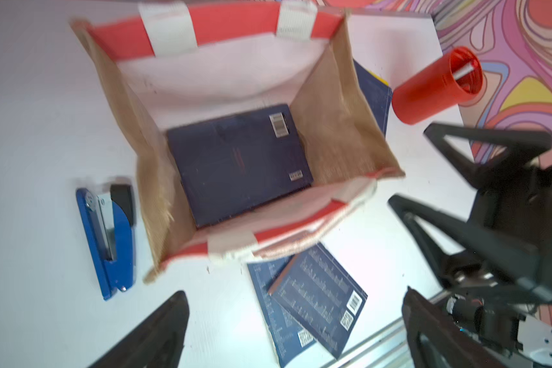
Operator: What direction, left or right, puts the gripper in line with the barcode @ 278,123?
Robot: left
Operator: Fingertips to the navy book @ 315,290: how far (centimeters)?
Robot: about 36.8 cm
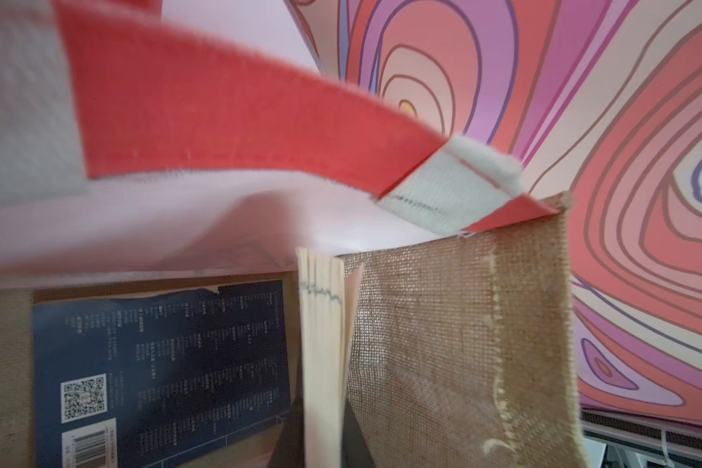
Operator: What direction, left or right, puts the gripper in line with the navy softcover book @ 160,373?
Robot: left
